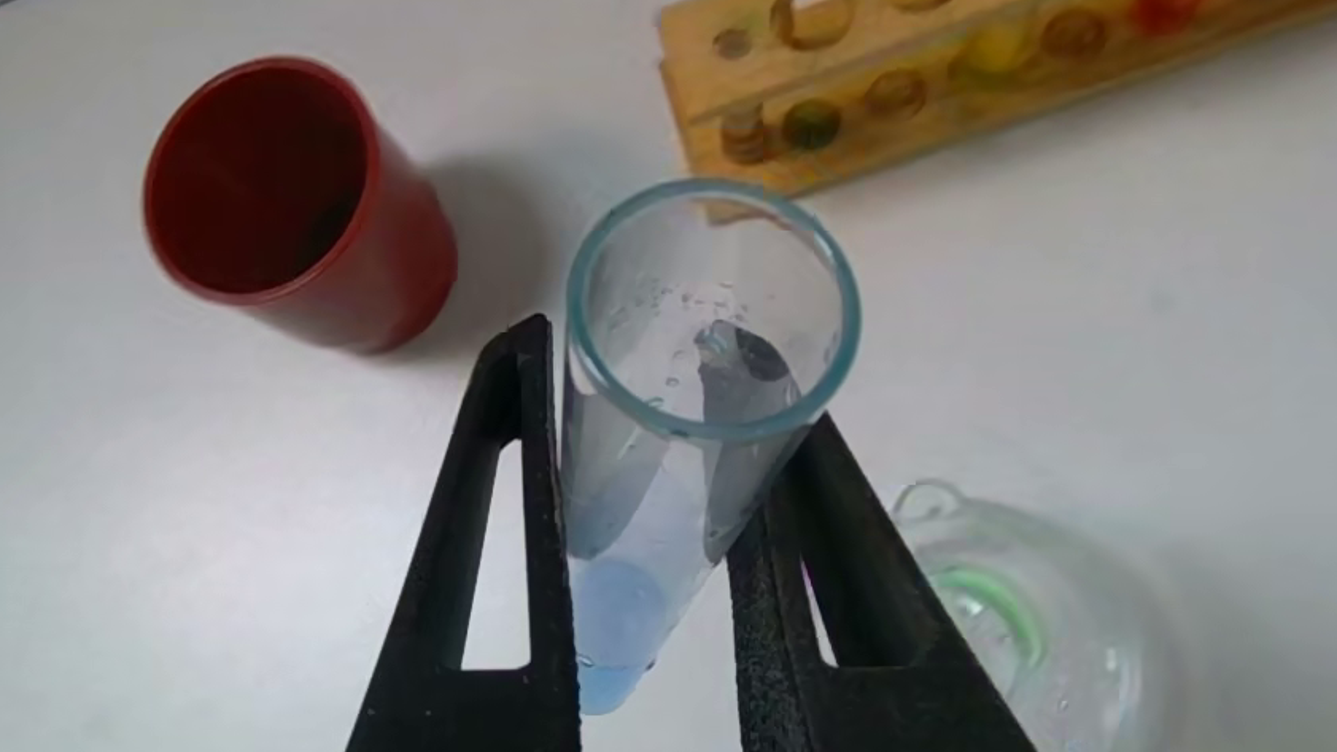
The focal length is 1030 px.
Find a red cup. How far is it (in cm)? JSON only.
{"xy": [301, 234], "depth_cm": 39.8}
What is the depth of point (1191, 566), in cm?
31.1
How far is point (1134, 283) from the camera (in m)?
0.334
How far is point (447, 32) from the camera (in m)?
0.422
